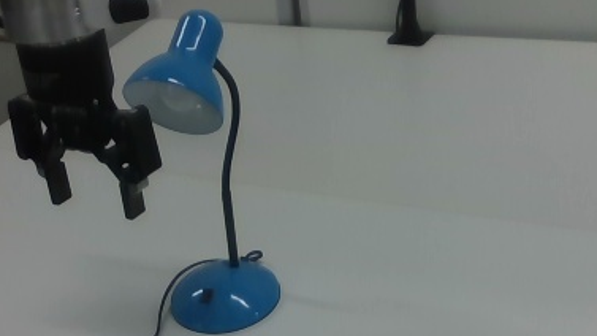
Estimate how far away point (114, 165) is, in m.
0.835
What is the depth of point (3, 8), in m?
0.773
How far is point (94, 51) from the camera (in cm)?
79.8
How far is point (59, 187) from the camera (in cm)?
90.2
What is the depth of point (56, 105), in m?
0.804
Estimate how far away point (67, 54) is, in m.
0.784
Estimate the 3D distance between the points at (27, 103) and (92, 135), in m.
0.082
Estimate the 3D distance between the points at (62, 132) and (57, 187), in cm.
6.9
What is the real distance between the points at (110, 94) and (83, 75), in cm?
3.4
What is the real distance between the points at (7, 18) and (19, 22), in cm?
1.5
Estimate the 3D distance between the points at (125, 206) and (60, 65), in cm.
13.8
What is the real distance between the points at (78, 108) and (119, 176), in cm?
6.8
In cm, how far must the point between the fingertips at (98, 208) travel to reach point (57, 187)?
4.6
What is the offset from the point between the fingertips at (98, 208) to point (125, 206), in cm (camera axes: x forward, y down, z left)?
-3.7, 0.0, -3.1
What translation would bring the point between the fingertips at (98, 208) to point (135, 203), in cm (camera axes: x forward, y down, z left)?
-3.9, -0.3, -3.9
